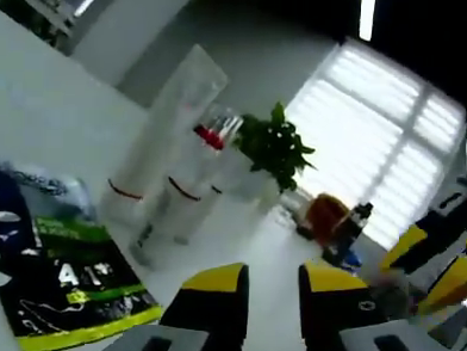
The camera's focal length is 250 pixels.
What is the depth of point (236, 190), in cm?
90.5
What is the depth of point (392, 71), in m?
2.462
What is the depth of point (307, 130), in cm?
246.9
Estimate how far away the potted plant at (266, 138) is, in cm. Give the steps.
Real size ≈ 29.9 cm
Opposite edges: (250, 115), (294, 176)
Size in pixels = sqrt((294 - 250)^2 + (176 - 115)^2) = 75 px
Distance = focal length * real size / size in pixels = 250 * 29.9 / 75 = 99.7 cm
